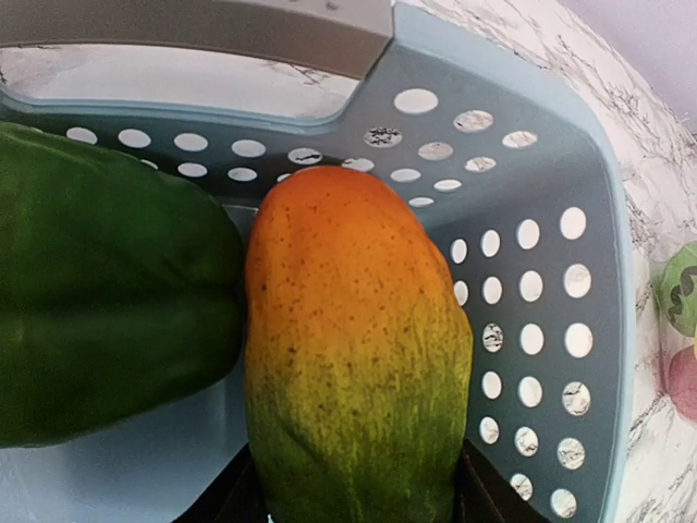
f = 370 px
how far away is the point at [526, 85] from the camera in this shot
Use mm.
Approximately 64mm

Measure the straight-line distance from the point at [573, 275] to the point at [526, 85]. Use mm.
Approximately 48mm

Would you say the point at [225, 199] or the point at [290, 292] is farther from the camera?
The point at [225, 199]

